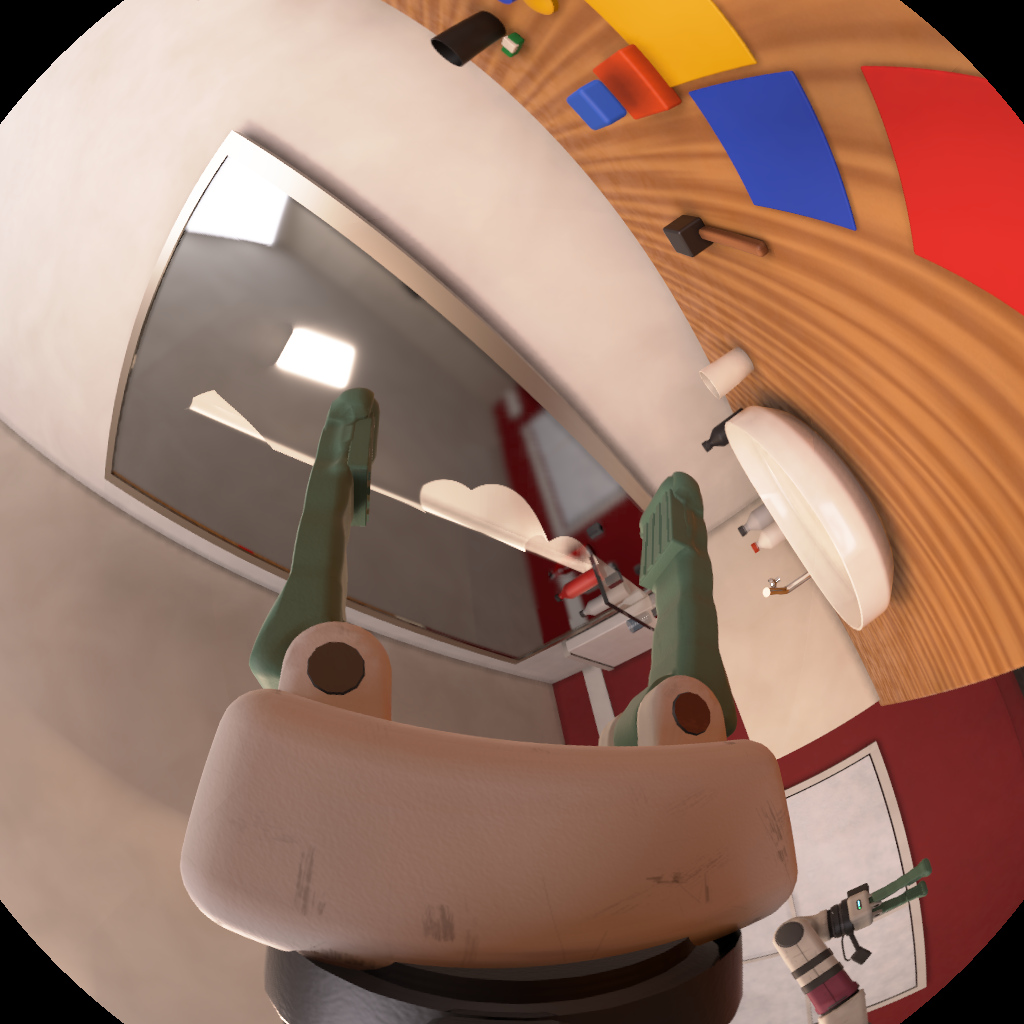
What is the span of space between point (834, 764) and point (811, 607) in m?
1.038

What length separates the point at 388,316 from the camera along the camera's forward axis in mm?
768

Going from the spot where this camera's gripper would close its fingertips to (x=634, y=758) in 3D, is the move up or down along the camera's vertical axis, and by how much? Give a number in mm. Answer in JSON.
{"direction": "down", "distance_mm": 51}

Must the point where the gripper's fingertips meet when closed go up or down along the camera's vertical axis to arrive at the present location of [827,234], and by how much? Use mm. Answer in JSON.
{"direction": "up", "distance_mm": 230}

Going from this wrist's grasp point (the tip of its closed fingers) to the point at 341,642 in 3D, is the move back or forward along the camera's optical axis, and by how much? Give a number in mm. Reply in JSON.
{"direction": "back", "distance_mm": 79}

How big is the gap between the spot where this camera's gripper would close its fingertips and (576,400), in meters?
0.980

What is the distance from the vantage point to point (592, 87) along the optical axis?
0.197m

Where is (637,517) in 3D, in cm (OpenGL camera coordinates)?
(46.7, -2.0, -139.0)

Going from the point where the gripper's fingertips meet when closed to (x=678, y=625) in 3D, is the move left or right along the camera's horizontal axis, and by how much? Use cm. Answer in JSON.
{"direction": "right", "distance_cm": 3.7}

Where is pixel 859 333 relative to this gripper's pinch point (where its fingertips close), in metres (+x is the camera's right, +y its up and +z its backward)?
(0.356, 0.167, -0.120)

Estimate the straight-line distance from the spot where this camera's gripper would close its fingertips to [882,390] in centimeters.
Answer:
44.1

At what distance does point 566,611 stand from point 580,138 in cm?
177.0

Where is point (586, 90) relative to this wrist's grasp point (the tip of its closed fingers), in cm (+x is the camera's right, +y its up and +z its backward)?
(6.6, 37.3, -6.5)

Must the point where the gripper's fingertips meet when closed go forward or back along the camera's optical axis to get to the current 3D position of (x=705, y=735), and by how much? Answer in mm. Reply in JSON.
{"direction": "back", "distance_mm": 76}

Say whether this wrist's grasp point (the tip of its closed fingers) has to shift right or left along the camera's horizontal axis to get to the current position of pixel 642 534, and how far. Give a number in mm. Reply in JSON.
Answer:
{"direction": "right", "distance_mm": 47}

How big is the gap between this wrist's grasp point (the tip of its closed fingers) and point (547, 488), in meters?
1.092

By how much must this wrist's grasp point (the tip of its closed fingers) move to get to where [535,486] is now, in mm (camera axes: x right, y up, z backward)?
(70, 62, -1071)

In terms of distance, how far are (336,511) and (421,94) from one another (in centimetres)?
93.2

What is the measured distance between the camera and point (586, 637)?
200.7 centimetres

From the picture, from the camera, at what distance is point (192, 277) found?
56.4 cm
